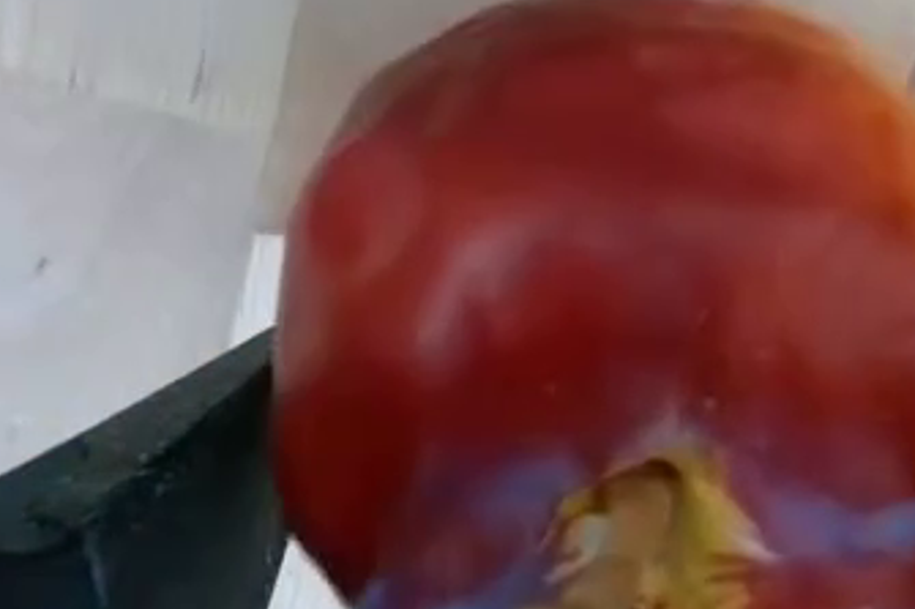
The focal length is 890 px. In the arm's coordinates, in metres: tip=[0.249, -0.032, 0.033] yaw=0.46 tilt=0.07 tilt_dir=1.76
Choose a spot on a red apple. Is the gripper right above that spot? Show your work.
Red apple: at (645, 356)
Spot straight below the gripper: (672, 390)
Error right in the picture ≈ -0.007 m
Error up in the picture ≈ 0.020 m
Picture right, in the arm's axes = (cos(yaw), sin(yaw)) = (cos(0.46), sin(0.46)) = (0.896, 0.444)
Picture up, in the arm's axes = (-sin(yaw), cos(yaw)) = (-0.444, 0.896)
Move = error right × picture right + error up × picture up = -0.007 × (0.896, 0.444) + 0.020 × (-0.444, 0.896) = (-0.015, 0.015) m
Target = tip + move = (0.249, -0.032) + (-0.015, 0.015) = (0.234, -0.017) m
Distance to move = √((-0.015)² + 0.015²) = 0.021 m
Lined up (within 0.02 m)? 0.021 ≥ 0.02, so no
